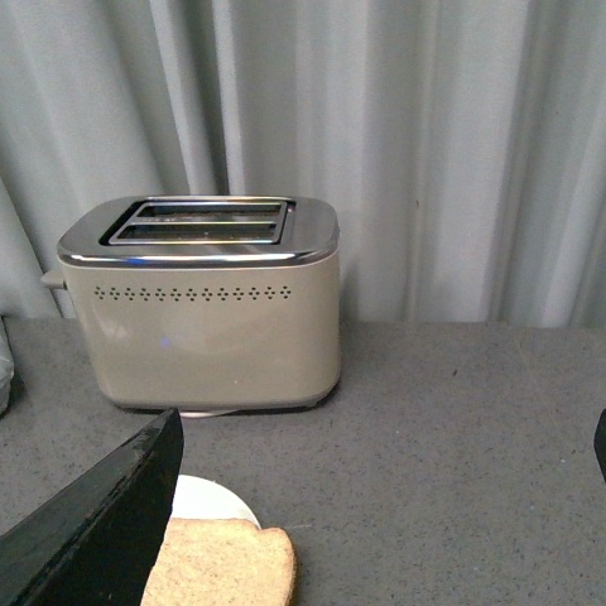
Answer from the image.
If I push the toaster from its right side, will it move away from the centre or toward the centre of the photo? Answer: Away from the centre.
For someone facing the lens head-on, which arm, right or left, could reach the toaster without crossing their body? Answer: Right.
